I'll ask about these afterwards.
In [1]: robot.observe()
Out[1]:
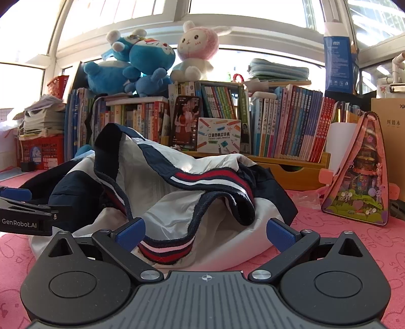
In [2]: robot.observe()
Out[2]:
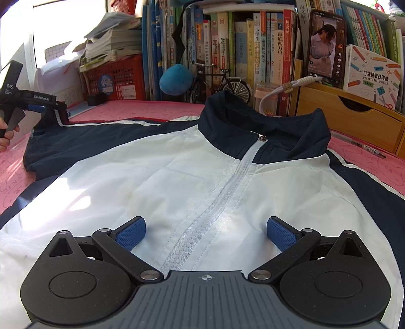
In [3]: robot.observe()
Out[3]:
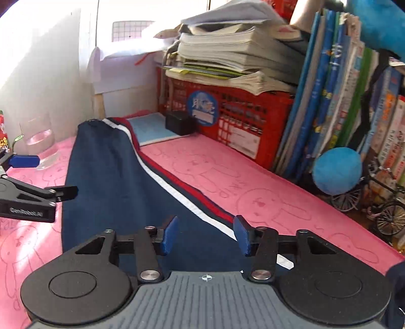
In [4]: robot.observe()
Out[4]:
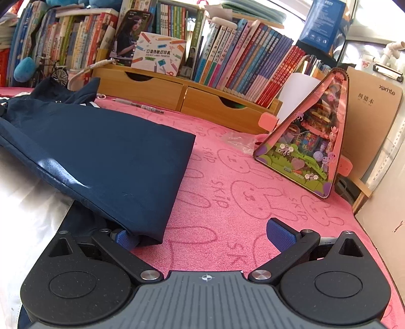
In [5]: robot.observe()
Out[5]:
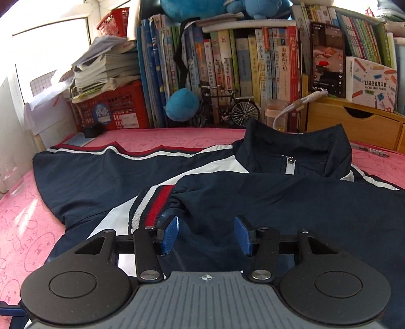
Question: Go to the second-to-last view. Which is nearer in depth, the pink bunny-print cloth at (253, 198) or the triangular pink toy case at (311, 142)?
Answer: the pink bunny-print cloth

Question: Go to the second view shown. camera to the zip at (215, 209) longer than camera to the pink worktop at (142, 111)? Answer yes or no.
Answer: no

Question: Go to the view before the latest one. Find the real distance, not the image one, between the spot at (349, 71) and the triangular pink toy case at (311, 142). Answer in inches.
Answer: ~11.3 inches

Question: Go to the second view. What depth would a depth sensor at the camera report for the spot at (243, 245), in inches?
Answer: ~5.2 inches

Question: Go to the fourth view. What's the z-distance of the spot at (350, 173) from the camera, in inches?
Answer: ~13.9 inches

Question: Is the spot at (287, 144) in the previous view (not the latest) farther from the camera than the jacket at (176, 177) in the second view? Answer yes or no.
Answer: yes

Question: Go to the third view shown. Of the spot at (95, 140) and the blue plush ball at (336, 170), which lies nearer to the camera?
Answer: the blue plush ball at (336, 170)

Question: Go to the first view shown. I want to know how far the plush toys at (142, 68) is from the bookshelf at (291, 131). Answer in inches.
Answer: ~19.7 inches

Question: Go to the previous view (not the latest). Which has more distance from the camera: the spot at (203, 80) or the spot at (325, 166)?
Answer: the spot at (203, 80)

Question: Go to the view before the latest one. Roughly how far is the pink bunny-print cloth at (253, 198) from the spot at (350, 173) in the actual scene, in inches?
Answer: ~11.4 inches

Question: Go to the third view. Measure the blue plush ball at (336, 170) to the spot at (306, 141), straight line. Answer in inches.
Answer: ~3.0 inches

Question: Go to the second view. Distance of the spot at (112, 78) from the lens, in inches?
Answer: ~18.9 inches

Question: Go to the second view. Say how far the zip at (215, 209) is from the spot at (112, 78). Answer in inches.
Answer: ~21.6 inches

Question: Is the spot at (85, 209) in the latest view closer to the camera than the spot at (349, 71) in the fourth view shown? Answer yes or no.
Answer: yes

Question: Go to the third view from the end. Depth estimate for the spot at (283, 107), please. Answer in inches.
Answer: ~10.0 inches

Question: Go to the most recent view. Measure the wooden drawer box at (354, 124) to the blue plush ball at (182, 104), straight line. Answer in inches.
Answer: ~14.4 inches

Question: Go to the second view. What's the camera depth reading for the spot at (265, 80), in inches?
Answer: ~14.2 inches

